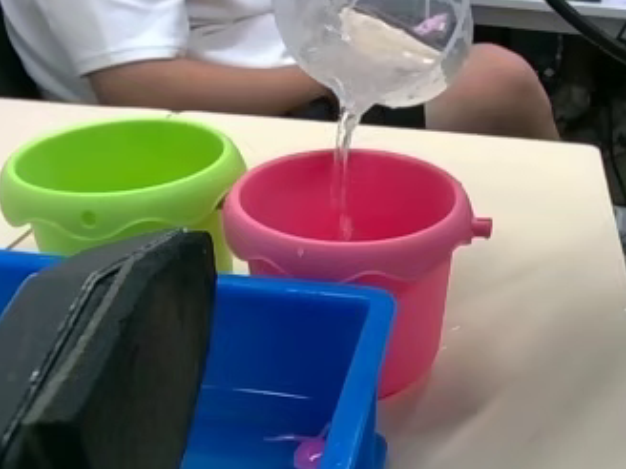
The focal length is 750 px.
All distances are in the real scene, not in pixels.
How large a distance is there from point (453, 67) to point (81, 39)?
65.0 centimetres

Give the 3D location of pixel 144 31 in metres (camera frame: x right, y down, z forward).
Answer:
(-0.184, -0.223, 0.872)

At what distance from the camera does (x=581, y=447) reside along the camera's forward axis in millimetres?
315

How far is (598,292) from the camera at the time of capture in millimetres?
416

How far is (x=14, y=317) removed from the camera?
0.070 m

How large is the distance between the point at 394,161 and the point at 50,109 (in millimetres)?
496

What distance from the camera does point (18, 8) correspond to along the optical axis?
914mm

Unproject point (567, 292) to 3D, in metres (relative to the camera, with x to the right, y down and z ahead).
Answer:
(0.147, 0.034, 0.418)

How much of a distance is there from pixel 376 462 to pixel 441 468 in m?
0.031

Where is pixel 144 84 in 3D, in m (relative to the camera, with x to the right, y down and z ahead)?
(-0.185, -0.165, 0.876)

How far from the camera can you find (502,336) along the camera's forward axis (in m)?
0.387

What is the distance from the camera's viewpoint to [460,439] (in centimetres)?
32.3

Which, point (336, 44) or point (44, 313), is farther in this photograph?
point (336, 44)

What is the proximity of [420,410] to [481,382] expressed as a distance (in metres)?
0.037

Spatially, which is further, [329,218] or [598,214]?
[598,214]

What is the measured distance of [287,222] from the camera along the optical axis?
373mm

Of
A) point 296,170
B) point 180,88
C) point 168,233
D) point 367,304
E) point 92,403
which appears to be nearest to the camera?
point 92,403

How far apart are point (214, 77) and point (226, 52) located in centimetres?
11.7

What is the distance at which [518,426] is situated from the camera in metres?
0.329

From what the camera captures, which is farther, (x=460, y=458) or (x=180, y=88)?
(x=180, y=88)

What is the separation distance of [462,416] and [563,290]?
124mm

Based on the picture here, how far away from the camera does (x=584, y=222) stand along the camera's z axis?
1.601 feet

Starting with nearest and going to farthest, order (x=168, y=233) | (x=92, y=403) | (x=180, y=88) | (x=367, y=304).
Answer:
(x=92, y=403) < (x=168, y=233) < (x=367, y=304) < (x=180, y=88)
